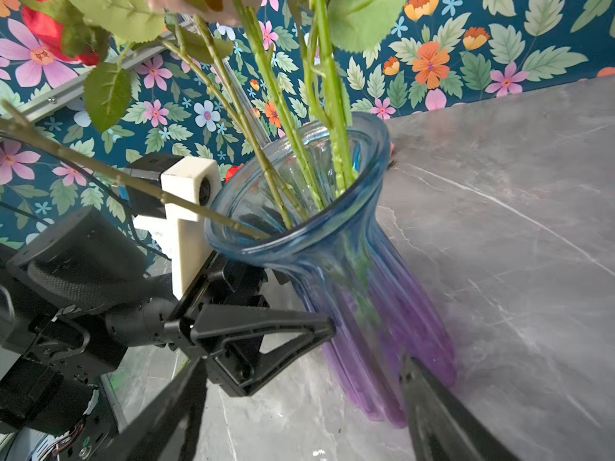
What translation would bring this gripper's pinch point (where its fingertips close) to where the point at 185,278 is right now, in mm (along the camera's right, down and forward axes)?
(-80, -17, 79)

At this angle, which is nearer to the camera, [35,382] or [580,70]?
[35,382]

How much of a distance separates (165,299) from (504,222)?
0.36 metres

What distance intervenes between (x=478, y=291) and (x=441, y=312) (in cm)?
4.2

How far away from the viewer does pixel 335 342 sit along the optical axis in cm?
17.0

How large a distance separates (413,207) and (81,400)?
22.24 inches

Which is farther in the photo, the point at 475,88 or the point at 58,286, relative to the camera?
the point at 475,88

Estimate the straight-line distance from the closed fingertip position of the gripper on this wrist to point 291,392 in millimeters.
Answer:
224

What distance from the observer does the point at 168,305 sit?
0.20 m

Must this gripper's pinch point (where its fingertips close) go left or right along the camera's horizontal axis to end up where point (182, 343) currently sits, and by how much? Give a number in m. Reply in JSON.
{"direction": "left", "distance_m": 0.076}

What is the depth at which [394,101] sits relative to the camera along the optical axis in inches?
24.08

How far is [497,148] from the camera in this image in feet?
1.26

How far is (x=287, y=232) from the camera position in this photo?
130 mm

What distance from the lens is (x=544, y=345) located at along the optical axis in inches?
8.51

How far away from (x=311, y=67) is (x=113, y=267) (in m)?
0.19

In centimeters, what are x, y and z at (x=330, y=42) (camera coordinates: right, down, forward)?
(1.0, -7.7, 11.1)

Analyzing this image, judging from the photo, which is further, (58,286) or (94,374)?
(94,374)

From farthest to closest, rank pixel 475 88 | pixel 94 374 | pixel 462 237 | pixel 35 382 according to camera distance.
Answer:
1. pixel 475 88
2. pixel 35 382
3. pixel 462 237
4. pixel 94 374

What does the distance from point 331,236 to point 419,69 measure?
56.3cm

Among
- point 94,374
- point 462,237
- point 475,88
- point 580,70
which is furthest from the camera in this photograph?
point 475,88

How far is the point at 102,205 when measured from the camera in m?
0.66

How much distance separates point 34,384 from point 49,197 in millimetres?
434

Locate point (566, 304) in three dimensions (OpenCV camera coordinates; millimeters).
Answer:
(223, 59, 228)

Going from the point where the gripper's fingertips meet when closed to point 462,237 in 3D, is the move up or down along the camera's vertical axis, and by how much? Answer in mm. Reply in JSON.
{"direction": "up", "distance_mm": 39}

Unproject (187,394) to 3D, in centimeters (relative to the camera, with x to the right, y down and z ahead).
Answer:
(-3.9, 4.9, 8.4)

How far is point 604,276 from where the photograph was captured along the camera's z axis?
22.8 cm

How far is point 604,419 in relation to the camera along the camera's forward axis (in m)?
0.18
